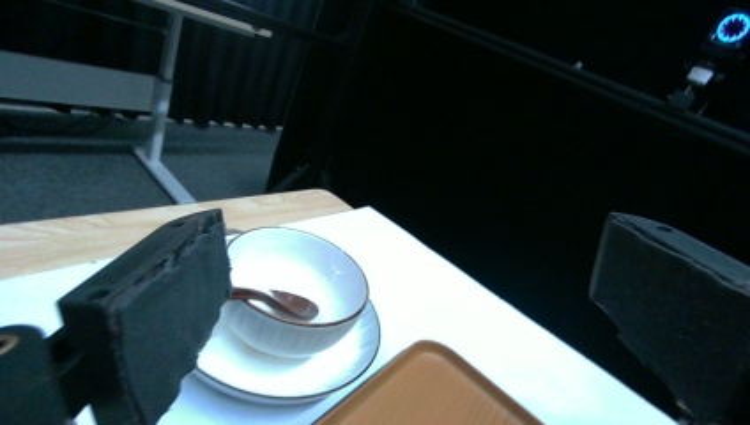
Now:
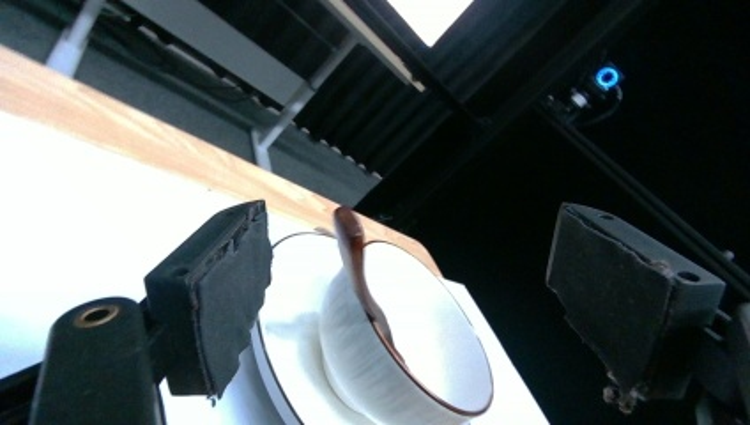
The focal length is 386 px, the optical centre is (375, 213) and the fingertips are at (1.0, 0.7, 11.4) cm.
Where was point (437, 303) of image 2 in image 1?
[316, 251]
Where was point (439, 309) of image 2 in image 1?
[316, 256]
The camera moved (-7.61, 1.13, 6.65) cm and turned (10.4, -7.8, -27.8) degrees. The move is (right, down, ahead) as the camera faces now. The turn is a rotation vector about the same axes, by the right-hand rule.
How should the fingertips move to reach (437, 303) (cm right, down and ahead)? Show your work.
In image 1: (316, 251)
Lens distortion: small
Corrected for the turn = (316, 251) rotated by (-10.4, 7.8, 27.8) degrees = (338, 300)
Disparity in x = 338 - 437 = -99 px
Pixels from centre = 338 - 375 = -37 px
Depth = (focal length × move right - pixels from centre × move ahead) / disparity = (386 × (-7.61) - (-37) × 6.65) / (-99) = (-2937.46 - (-246.05)) / (-99) = -2691.41 / (-99) = 27.2 cm
Right of the camera = (x - centre x) × depth / focal length = (437 - 375) × 27.2 / 386 = 4.4 cm
Down from the camera = (y - centre y) × depth / focal length = (303 - 213) × 27.2 / 386 = 6.3 cm
Offset = (right, down, depth) - fingertips = (4.4, 6.3, 27.2) - (1.0, 0.7, 11.4) = (3.4, 5.6, 15.8) cm
If I closed now, would that point be between the fingertips? no
